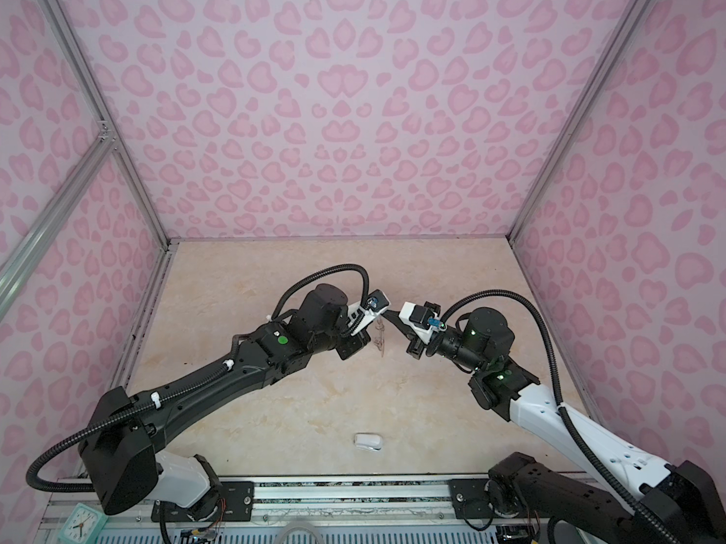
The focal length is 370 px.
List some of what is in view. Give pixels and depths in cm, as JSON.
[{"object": "aluminium base rail", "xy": [470, 496], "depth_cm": 75.0}, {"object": "small white plastic object", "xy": [364, 440], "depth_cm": 81.0}]
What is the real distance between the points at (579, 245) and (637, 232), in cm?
18.2
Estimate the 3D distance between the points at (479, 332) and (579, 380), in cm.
60.4
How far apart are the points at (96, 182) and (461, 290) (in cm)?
104.4
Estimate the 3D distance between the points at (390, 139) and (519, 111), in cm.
32.5
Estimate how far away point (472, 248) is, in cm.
120.6
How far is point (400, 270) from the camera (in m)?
1.144
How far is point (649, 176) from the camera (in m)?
0.766
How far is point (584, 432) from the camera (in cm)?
48.4
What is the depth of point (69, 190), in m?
0.783
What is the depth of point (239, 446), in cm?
82.2
